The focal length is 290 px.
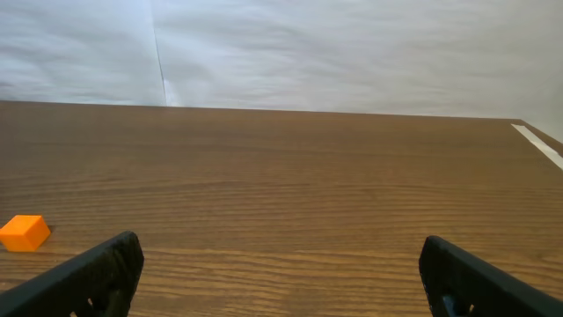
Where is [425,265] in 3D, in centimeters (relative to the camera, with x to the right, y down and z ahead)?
(4.9, 3.5, 9.6)

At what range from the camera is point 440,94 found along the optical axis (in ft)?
2.052

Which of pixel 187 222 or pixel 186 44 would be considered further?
pixel 186 44

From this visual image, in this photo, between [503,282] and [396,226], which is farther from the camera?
[396,226]

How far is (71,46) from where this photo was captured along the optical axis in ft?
1.847

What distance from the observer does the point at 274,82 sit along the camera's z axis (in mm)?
606

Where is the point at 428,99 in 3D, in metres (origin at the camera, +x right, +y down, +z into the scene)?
(0.328, -0.136, 0.633)

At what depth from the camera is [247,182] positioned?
415 millimetres

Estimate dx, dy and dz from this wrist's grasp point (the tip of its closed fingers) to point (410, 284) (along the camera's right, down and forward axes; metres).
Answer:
(0.129, 0.092, 0.184)

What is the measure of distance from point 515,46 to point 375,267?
1.879 ft

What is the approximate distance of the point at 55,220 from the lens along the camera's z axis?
336 mm

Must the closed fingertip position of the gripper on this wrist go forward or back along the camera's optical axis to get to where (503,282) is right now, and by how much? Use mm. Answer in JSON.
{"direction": "back", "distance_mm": 31}

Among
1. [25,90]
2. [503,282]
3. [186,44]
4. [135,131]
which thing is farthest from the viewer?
[25,90]

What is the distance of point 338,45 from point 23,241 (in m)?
0.561

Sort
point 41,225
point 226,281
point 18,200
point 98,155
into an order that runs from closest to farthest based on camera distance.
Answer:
point 226,281
point 41,225
point 18,200
point 98,155

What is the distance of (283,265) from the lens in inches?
11.72

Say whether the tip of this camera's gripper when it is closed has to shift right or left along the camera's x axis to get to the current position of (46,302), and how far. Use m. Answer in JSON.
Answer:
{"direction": "left", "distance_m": 0.051}

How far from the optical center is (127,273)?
90 millimetres

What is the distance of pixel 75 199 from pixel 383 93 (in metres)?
0.584

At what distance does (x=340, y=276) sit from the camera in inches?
11.39

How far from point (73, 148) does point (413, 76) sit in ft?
2.145

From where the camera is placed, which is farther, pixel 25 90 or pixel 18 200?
pixel 25 90

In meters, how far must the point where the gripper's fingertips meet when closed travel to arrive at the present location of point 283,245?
0.229

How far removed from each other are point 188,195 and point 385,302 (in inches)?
10.43

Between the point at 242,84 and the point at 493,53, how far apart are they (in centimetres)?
51.7

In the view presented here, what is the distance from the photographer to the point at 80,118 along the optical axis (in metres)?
0.563

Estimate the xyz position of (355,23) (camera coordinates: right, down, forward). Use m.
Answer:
(0.144, -0.263, 0.546)
